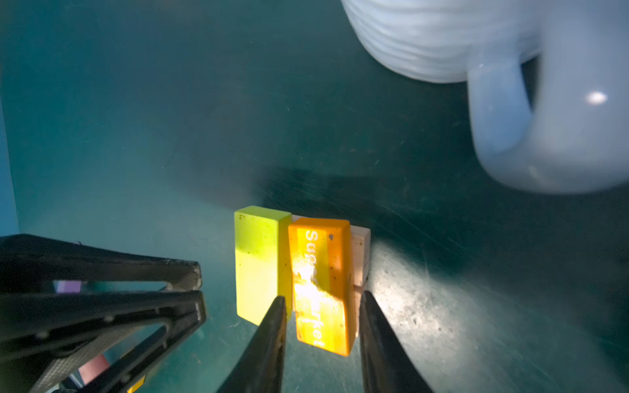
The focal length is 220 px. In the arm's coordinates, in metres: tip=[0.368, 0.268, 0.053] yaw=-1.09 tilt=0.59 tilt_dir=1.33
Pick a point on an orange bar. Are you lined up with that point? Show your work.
Orange bar: at (319, 239)
Spot straight below the gripper: (323, 293)
Gap right in the image ~ -0.001 m
Gap up in the image ~ 0.024 m
Image right, in the arm's axes = (cos(yaw), sin(yaw)) = (cos(-1.09), sin(-1.09)) = (0.462, -0.887)
Image up, in the arm's axes = (-sin(yaw), cos(yaw)) = (0.887, 0.462)
Move = gap right * image right + gap up * image up = -0.001 * (0.462, -0.887) + 0.024 * (0.887, 0.462) = (0.021, 0.012) m
New position = tip + move = (0.368, 0.268) + (0.021, 0.012) = (0.389, 0.280) m
Distance to move = sqrt(0.021**2 + 0.012**2) = 0.024 m
Lined up (within 0.02 m)? 0.024 >= 0.02, so no
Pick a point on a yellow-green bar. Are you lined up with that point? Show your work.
Yellow-green bar: at (263, 255)
Spot straight below the gripper: (323, 293)
Gap right in the image ~ -0.035 m
Gap up in the image ~ 0.011 m
Image right, in the arm's axes = (cos(yaw), sin(yaw)) = (cos(-1.09), sin(-1.09)) = (0.462, -0.887)
Image up, in the arm's axes = (-sin(yaw), cos(yaw)) = (0.887, 0.462)
Move = gap right * image right + gap up * image up = -0.035 * (0.462, -0.887) + 0.011 * (0.887, 0.462) = (-0.006, 0.036) m
New position = tip + move = (0.368, 0.268) + (-0.006, 0.036) = (0.362, 0.304) m
Distance to move = sqrt((-0.006)**2 + 0.036**2) = 0.036 m
Lined up (within 0.02 m)? 0.036 >= 0.02, so no
